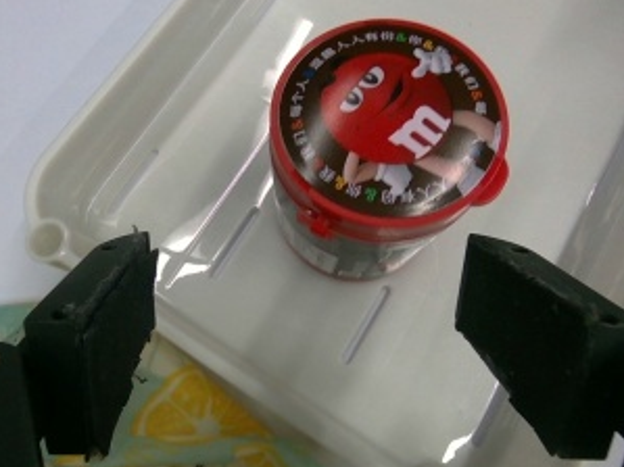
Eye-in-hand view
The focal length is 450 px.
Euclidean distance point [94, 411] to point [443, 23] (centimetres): 22.3
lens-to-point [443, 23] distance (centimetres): 22.2
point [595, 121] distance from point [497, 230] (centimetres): 6.9
